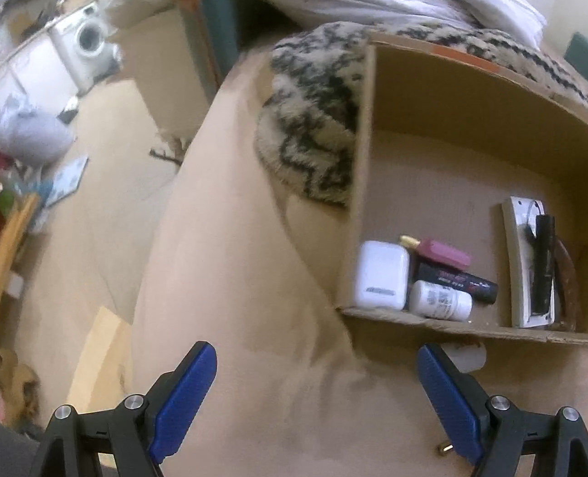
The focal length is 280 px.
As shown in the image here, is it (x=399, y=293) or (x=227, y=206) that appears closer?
(x=399, y=293)

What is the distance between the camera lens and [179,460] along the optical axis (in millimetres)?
156

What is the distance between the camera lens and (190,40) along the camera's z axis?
0.39m

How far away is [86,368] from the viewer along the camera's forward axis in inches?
19.64

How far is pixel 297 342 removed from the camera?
198mm

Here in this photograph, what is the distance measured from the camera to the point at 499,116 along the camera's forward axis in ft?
0.59

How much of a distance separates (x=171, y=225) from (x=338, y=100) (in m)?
0.20

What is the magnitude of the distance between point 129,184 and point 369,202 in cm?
106.3

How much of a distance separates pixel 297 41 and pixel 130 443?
0.48 metres

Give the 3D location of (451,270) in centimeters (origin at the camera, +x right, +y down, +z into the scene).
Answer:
(12.8, 2.4, 20.2)

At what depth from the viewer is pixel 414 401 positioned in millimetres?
166

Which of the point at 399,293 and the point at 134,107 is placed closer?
the point at 399,293

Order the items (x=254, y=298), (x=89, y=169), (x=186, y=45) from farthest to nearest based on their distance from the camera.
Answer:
(x=89, y=169), (x=186, y=45), (x=254, y=298)

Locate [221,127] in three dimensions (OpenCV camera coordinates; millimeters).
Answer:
(-95, -145, 336)

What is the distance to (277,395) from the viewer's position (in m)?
0.18

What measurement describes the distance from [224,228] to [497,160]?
28.6cm

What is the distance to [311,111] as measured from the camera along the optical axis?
23.4cm

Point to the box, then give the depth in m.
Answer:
(480,102), 0.176 m
